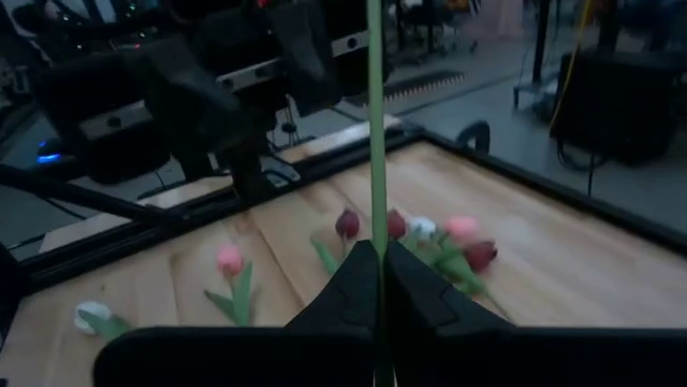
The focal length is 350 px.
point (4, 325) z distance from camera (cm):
44
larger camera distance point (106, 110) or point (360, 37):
point (360, 37)
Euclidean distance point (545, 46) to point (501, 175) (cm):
303
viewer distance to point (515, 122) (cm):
261
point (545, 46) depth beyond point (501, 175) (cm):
236
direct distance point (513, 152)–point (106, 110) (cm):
240
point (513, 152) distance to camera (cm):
224
